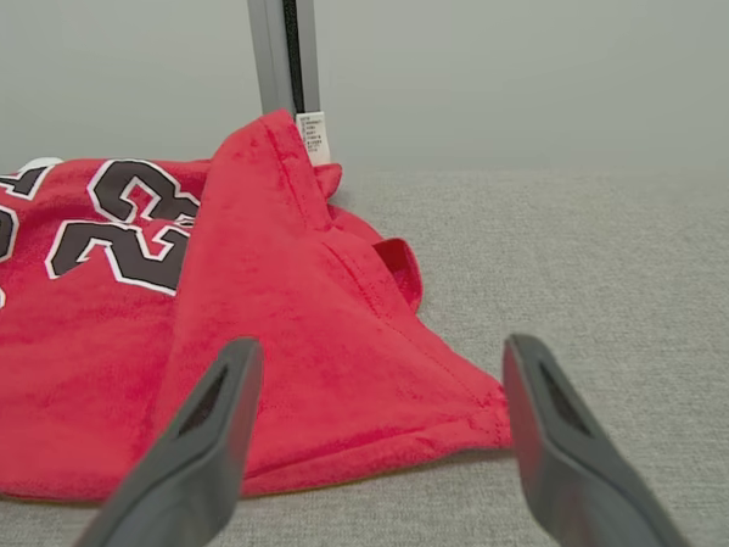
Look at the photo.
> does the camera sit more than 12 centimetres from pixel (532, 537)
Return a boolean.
True
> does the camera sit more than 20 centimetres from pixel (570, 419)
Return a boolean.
False
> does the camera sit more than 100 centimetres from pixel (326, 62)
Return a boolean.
False
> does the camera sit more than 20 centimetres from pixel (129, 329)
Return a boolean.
True
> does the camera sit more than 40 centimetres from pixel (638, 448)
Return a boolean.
False
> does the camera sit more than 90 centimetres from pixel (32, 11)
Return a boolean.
False
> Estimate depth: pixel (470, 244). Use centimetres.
33.1
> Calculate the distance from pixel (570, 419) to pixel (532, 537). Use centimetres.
11.3
